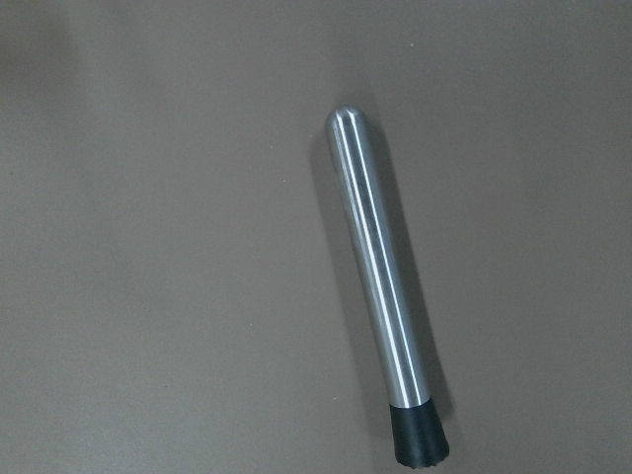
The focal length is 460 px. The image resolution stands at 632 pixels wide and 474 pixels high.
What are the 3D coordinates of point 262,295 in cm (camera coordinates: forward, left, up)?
(27.6, 3.3, -3.4)

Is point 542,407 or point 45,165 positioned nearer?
point 45,165

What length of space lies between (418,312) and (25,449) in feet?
0.825

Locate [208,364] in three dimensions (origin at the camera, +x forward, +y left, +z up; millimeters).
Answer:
(277, 65, -75)

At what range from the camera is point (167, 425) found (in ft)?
0.913

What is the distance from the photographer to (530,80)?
0.903ft

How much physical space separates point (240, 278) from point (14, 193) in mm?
139

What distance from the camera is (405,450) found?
0.265m

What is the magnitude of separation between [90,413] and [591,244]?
0.322 meters

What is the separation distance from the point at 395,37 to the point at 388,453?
253 mm

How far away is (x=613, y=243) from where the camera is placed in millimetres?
285

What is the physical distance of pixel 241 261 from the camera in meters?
0.273

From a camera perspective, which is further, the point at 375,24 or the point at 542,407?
the point at 542,407

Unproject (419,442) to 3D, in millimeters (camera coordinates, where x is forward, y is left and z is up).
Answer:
(262, -59, -116)

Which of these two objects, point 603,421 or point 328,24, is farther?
point 603,421

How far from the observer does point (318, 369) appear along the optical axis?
281mm

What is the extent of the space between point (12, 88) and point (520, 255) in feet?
1.030

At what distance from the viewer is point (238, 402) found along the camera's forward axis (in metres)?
0.279

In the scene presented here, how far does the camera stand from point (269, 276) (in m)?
0.275

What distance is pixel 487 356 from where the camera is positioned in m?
0.286

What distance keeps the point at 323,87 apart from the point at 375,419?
20.4 centimetres
